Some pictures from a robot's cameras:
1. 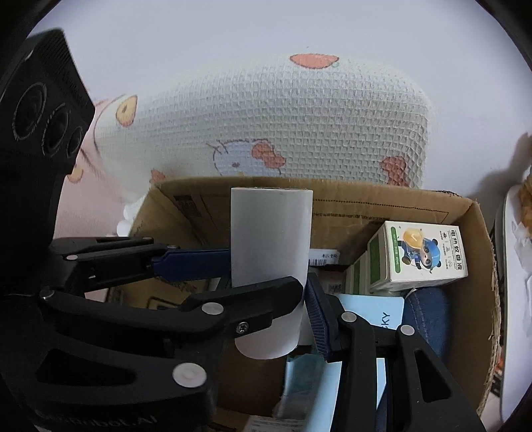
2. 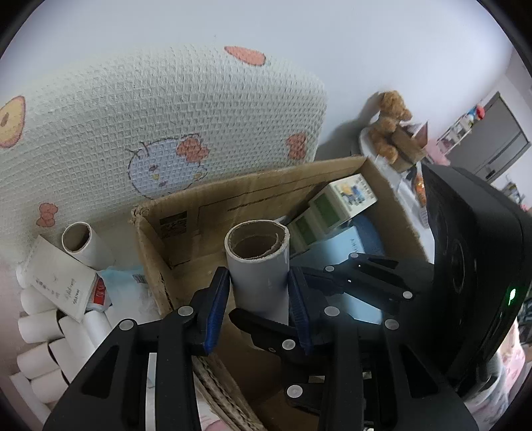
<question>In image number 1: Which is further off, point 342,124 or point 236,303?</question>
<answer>Point 342,124.</answer>
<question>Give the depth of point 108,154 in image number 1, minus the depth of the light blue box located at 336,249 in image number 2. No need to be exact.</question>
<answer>67 mm.</answer>
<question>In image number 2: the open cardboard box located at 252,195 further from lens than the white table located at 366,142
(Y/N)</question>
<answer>N.</answer>
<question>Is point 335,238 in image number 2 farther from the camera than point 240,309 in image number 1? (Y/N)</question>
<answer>Y.</answer>
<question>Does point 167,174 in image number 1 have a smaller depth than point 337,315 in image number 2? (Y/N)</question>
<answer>N.</answer>
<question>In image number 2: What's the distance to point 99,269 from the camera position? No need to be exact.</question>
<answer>About 197 mm.</answer>
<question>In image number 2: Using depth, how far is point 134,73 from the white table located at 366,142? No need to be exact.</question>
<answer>About 648 mm.</answer>
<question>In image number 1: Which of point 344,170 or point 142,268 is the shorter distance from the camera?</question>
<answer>Point 142,268.</answer>
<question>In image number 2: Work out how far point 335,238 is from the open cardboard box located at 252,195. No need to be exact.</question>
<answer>About 105 mm.</answer>
